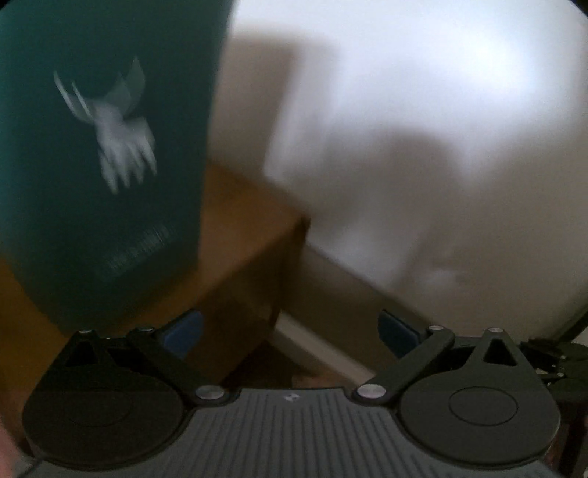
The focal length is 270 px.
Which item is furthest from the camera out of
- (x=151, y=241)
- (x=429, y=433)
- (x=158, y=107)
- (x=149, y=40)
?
(x=151, y=241)

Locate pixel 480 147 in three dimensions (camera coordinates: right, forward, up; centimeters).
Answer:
(23.6, 26.9, 12.2)

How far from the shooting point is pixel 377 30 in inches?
10.29

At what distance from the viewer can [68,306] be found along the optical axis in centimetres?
14.2

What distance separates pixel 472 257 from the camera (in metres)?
0.336

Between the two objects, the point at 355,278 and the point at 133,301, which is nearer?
the point at 133,301

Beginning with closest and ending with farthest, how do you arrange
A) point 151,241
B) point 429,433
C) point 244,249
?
1. point 429,433
2. point 151,241
3. point 244,249

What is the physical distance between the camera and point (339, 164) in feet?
1.291

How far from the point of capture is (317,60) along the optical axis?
32.6 cm

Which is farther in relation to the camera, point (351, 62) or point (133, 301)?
point (351, 62)

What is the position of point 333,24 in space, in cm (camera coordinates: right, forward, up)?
(5.7, 28.3, 30.1)

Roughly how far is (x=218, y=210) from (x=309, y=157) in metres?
0.180

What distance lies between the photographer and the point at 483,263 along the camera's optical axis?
328mm

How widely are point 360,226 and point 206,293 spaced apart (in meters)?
0.271

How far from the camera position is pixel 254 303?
0.375 metres

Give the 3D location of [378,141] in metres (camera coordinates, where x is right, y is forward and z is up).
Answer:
(0.118, 0.344, 0.142)

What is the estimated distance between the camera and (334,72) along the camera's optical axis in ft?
1.068

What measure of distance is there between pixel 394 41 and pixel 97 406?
408 millimetres

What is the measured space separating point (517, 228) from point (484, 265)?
0.253ft

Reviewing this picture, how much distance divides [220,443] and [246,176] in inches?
19.45

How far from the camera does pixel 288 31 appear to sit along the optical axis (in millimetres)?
319

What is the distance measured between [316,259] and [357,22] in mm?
402

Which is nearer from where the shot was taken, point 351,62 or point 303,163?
point 351,62
